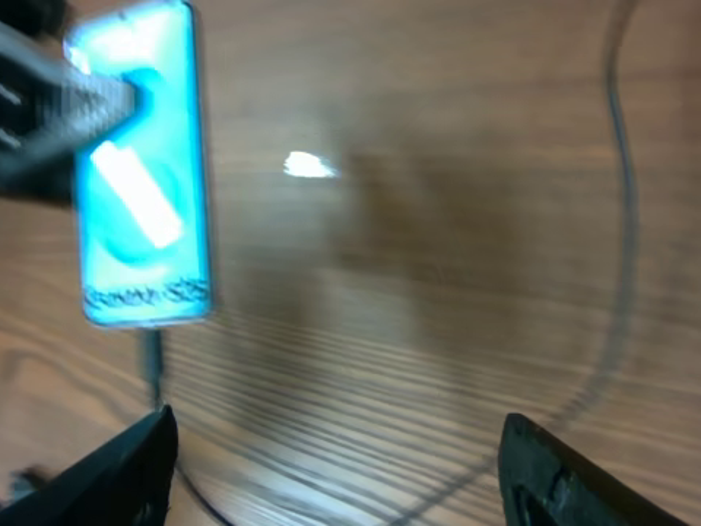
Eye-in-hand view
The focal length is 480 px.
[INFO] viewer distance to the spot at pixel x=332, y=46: 39.0 centimeters.
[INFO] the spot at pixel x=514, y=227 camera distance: 30.1 centimeters.
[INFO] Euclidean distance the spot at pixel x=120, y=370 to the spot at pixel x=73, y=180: 29.7 centimeters.
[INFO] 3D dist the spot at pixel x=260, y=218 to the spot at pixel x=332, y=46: 15.5 centimeters.
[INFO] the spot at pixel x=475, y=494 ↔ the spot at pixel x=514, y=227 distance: 16.8 centimeters.
